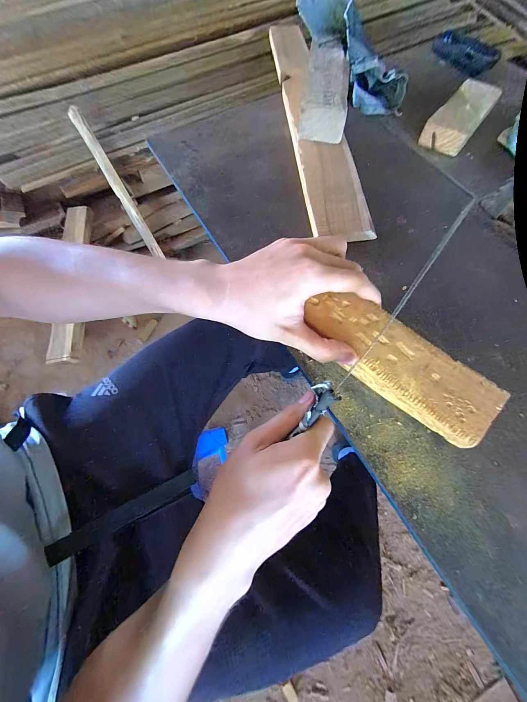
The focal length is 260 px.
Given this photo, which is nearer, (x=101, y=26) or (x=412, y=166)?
(x=412, y=166)

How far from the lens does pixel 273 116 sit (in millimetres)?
408

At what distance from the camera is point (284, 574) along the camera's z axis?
0.469m

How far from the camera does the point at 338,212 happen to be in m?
0.313

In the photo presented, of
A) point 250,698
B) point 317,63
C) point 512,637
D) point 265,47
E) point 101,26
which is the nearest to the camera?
point 512,637

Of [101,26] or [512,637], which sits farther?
[101,26]

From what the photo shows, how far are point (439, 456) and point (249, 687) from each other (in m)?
0.396

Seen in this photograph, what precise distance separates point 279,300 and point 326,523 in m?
0.548

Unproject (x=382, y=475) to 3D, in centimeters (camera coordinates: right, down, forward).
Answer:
(9.9, 10.4, 21.8)

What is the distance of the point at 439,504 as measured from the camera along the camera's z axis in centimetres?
21.0

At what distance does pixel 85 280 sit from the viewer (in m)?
0.242

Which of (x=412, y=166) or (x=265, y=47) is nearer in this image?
(x=412, y=166)

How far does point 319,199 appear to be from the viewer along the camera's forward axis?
0.324m

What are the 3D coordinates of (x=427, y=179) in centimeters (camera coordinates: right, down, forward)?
(22.3, -23.4, 35.7)

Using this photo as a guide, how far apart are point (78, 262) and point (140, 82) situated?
1.162 metres

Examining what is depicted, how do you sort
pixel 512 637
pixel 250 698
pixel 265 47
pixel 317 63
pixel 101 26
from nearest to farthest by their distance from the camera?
1. pixel 512 637
2. pixel 317 63
3. pixel 250 698
4. pixel 101 26
5. pixel 265 47

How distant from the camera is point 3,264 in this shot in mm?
241

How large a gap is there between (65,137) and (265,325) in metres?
1.301

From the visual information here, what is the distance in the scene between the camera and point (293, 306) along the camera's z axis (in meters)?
0.211

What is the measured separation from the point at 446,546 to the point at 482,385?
0.414ft

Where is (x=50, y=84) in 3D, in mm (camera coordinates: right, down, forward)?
(-731, -914, 898)

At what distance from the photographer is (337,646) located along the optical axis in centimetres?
35.9

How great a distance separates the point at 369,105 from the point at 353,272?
0.374 metres
